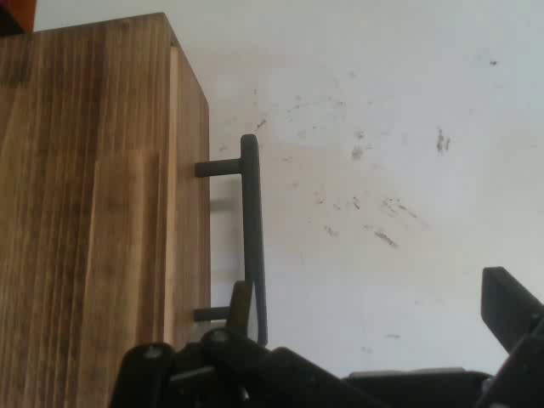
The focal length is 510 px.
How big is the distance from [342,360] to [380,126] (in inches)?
8.97

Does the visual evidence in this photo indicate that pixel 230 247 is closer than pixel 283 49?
Yes

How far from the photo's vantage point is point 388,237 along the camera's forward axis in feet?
1.54

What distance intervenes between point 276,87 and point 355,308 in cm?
24.3

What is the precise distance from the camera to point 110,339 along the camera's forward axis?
0.33 m

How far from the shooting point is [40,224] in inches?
14.35

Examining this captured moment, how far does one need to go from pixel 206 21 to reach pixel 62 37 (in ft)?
0.67

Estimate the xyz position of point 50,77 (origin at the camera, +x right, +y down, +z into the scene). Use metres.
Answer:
(-0.175, -0.099, 0.409)

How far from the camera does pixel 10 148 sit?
391 millimetres

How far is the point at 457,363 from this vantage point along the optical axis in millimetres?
423

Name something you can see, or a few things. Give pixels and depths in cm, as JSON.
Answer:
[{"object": "box", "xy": [86, 221], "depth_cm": 36.0}, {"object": "handle", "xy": [251, 230], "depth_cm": 42.6}]

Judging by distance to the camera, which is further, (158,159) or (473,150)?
(473,150)

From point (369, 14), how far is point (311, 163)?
18.6 centimetres

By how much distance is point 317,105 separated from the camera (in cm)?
52.8

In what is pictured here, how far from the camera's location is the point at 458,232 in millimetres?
461

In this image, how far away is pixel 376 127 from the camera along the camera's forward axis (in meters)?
0.51

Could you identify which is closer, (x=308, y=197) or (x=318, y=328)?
(x=318, y=328)

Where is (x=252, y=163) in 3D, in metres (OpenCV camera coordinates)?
(-0.017, -0.034, 0.437)
